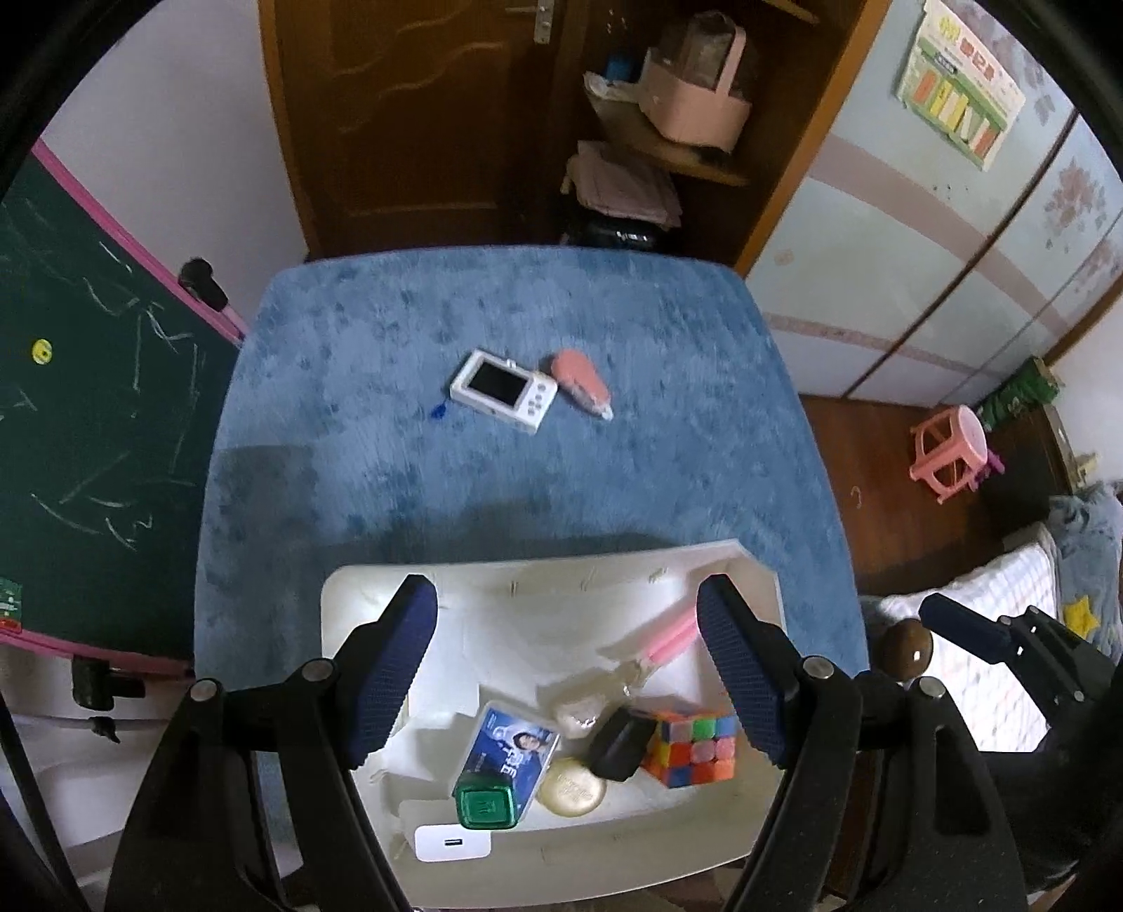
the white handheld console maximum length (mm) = 89
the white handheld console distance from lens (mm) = 385
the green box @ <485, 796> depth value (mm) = 206
